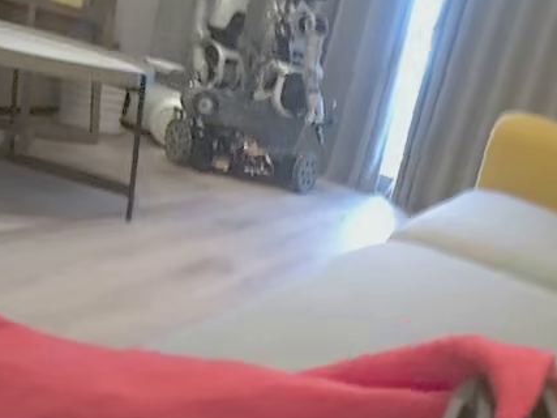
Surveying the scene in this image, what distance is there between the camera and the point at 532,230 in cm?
186.1

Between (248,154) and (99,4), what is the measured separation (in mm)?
873

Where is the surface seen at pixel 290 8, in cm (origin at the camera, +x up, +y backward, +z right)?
(92.8, -340.0, 8.4)

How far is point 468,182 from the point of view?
348.4cm

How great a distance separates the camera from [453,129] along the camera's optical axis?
3.502 meters

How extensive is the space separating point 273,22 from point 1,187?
5.263 feet

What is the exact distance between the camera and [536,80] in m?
3.288

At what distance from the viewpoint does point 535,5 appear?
10.703 feet

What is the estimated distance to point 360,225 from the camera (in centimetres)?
296.8

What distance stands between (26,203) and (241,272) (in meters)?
0.676

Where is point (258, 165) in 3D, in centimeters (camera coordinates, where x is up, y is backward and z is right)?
(19.8, -332.2, -7.4)

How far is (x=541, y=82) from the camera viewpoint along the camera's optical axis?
3.277 metres

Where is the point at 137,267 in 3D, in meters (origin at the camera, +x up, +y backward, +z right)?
(-0.166, -1.948, -0.364)

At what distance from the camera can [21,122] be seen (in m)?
2.905

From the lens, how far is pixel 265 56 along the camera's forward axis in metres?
3.466
